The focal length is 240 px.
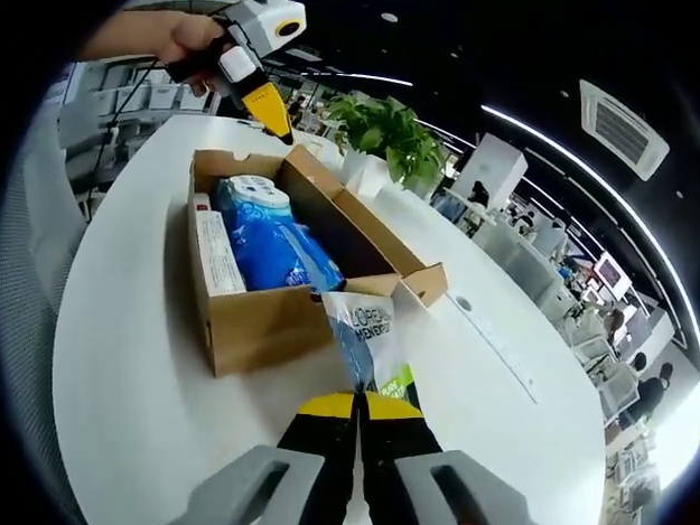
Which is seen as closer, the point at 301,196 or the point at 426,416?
the point at 426,416

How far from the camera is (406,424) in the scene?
6.8 cm

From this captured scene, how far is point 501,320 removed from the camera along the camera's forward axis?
0.44 meters

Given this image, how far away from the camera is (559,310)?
1.91 m

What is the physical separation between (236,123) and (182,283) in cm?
124.5

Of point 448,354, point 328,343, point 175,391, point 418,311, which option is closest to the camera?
point 175,391

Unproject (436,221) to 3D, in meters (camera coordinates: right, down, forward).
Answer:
(0.337, -0.167, 0.878)

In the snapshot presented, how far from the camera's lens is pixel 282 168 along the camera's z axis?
35.3 centimetres

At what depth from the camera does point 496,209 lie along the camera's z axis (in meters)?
4.61

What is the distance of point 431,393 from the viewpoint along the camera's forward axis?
0.710ft

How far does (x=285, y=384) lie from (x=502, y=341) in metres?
0.41

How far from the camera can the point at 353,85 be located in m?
5.21

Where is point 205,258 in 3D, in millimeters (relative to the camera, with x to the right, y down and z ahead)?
(-107, -5, 151)

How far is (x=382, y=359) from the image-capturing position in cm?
12.7

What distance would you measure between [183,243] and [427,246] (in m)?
0.53

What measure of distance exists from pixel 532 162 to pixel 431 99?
112.81 inches

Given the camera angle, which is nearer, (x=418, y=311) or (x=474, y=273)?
(x=418, y=311)

